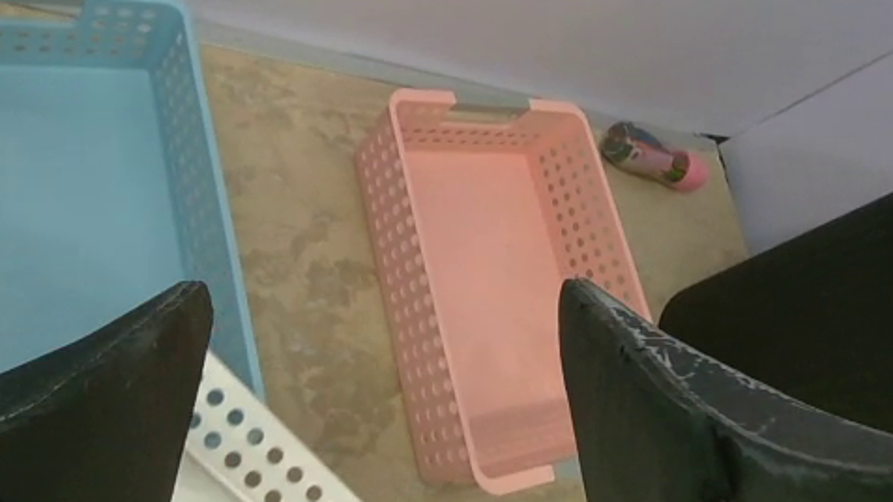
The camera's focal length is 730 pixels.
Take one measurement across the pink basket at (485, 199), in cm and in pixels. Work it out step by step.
Actual size ≈ 29.4 cm
Edge pixels: (475, 107), (551, 480)
Apparent size = √((551 − 475)² + (480 − 107)²) = 381 px
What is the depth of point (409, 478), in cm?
52.5
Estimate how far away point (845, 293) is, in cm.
54.9
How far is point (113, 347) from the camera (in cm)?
10.3
